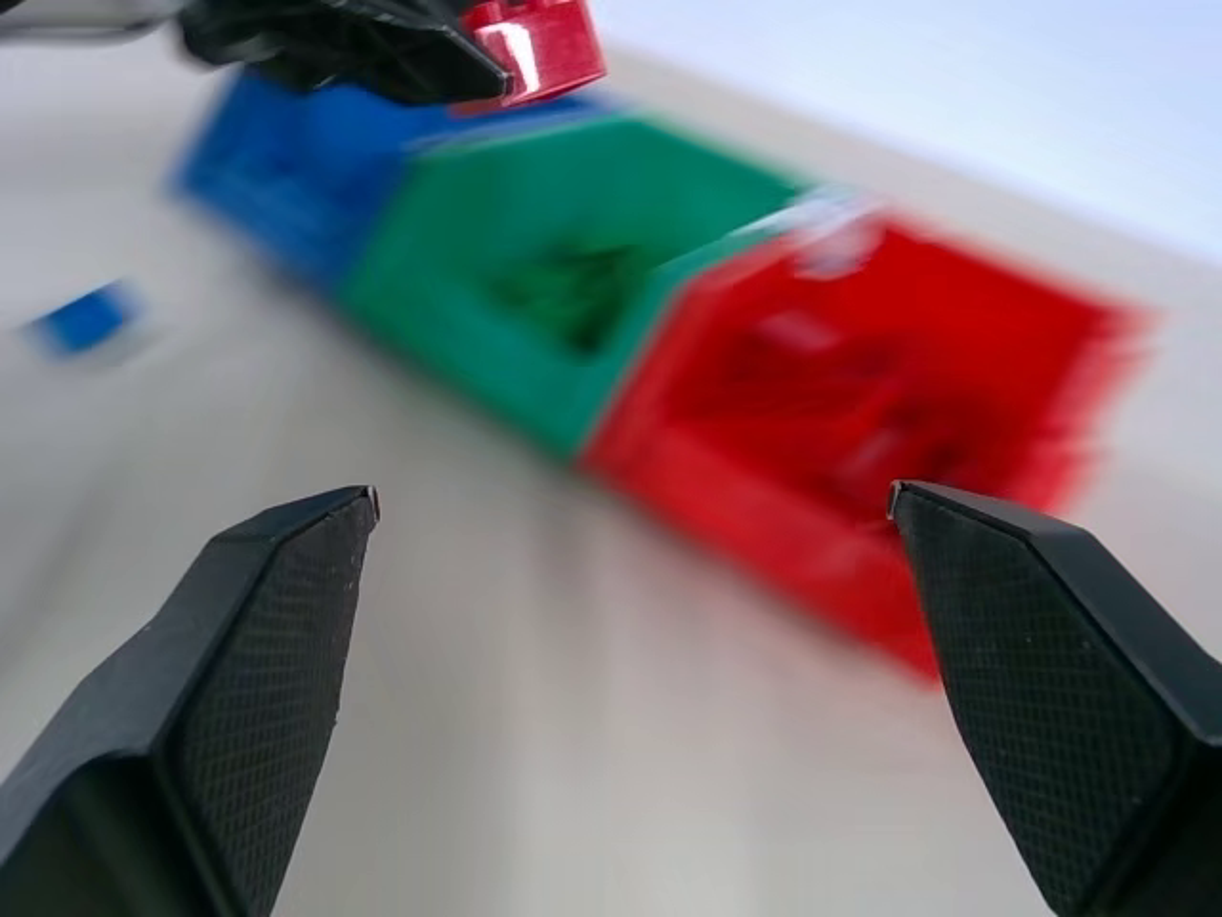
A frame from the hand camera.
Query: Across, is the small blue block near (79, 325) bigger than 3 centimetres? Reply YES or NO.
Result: NO.
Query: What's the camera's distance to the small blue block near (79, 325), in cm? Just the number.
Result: 28.4
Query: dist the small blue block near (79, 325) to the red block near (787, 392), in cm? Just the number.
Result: 26.4
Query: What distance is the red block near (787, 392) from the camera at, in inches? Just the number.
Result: 10.1
